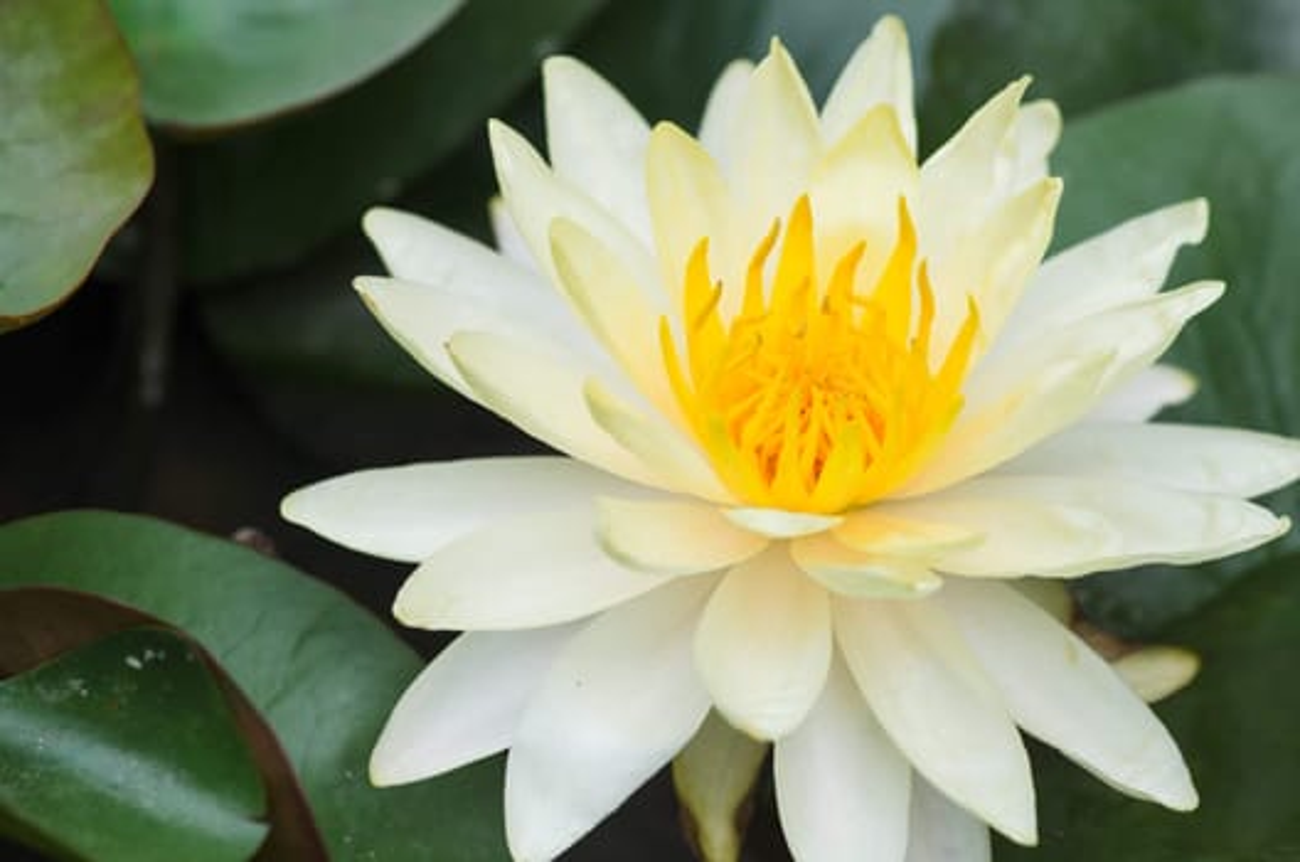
What depth does the camera see the white petal at (1087,525) at (centimeters)? Format: JSON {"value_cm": 27.8}
is the curled petal at (441,501) closer than 43 cm to the camera
Format: JSON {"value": true}
Using depth, how far is the flower core at (816,373) from the curled petal at (441,501) (centimeters)? Format: JSON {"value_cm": 4.8}
is the camera less than 19 cm away from the flower core
Format: JSON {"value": false}
Not the pixel distance, the real one: how far is the surface at (887,552) from the white petal at (1087,525) (centimeters)? Format: JSON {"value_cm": 2.2}
What is the distance between the camera and the surface at (794,629) (centimeters)? Format: JSON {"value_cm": 28.5}
